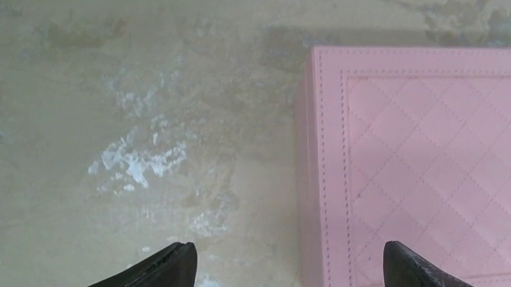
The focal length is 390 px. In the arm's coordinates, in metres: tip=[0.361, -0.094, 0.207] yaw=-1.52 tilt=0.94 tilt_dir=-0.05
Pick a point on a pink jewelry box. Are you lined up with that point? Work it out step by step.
Pink jewelry box: at (467, 160)
Going straight down, the gripper lands at: (266, 235)
Gap right in the picture ≈ 0.124 m
Gap up in the picture ≈ 0.052 m
Picture right, in the arm's axes = (cos(yaw), sin(yaw)) = (cos(-1.52), sin(-1.52)) = (0.051, -0.999)
Picture up, in the arm's axes = (-sin(yaw), cos(yaw)) = (0.999, 0.051)
Move = gap right * picture right + gap up * picture up = 0.124 * (0.051, -0.999) + 0.052 * (0.999, 0.051) = (0.058, -0.121) m
Target = tip + move = (0.361, -0.094) + (0.058, -0.121) = (0.419, -0.215) m
Distance to move = sqrt(0.058^2 + (-0.121)^2) = 0.134 m
Lined up (within 0.02 m)? 0.134 >= 0.02, so no
